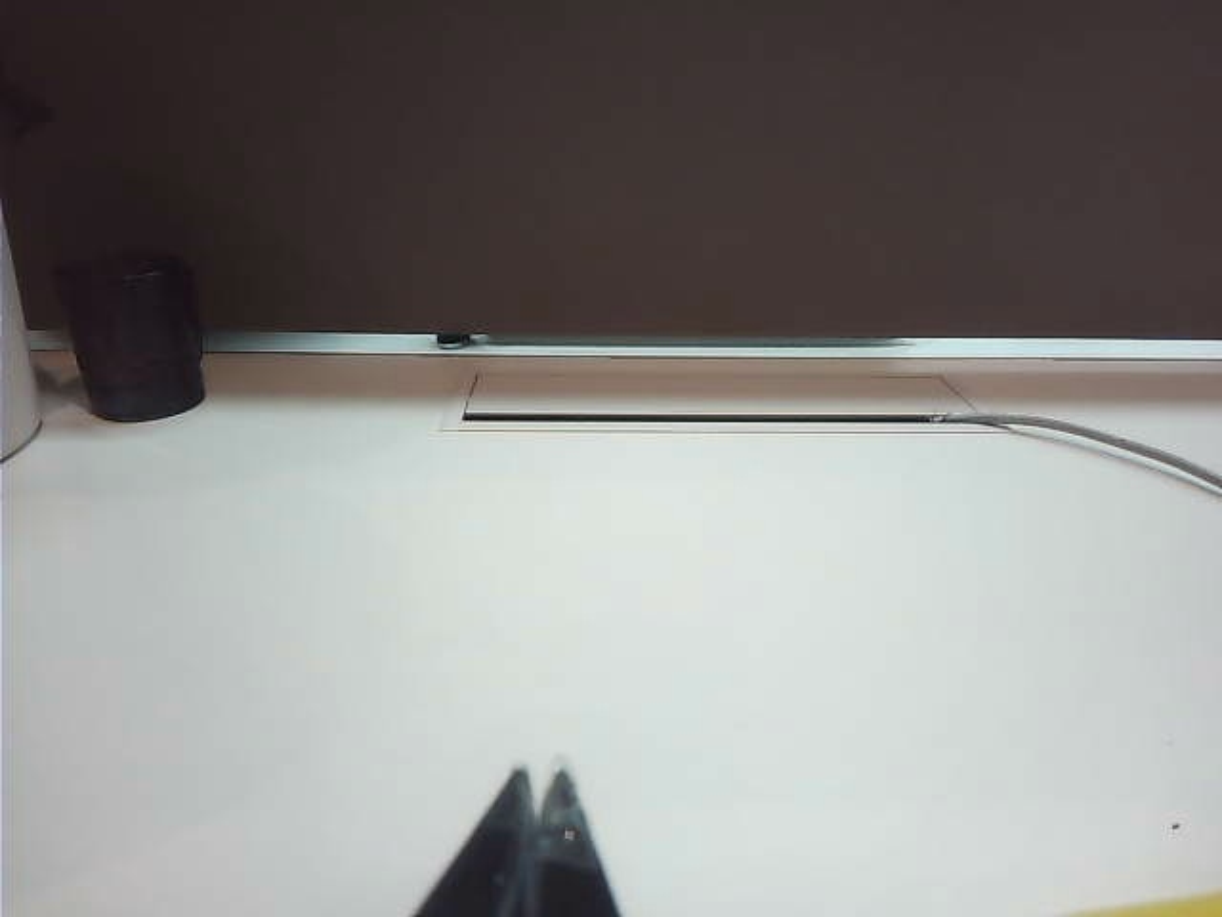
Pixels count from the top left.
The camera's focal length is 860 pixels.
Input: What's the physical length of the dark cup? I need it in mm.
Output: 111
